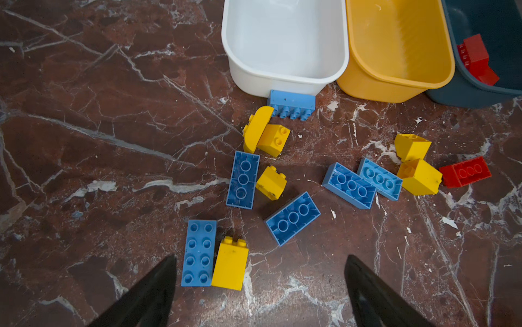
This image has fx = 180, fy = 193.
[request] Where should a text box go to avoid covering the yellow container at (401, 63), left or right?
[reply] left
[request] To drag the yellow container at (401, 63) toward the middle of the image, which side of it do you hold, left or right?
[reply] left
